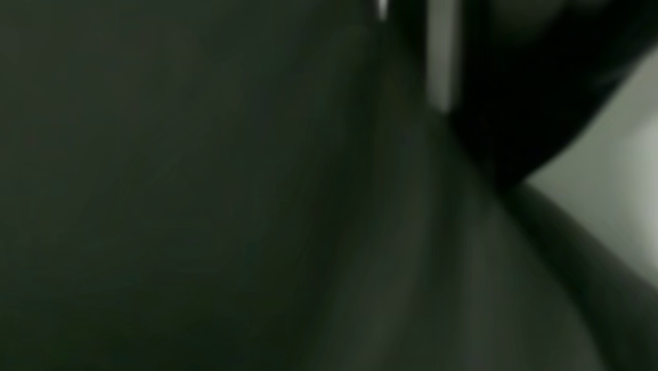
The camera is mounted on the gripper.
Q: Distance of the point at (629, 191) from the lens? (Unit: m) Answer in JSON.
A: {"value_m": 0.111}
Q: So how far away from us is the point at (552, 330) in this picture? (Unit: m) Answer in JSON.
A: {"value_m": 0.113}
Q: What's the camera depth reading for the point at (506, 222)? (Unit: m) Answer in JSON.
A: {"value_m": 0.113}
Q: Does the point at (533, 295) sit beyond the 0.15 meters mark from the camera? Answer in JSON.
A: {"value": false}
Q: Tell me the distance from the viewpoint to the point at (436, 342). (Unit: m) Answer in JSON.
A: {"value_m": 0.117}
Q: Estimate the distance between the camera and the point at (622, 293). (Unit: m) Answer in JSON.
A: {"value_m": 0.111}
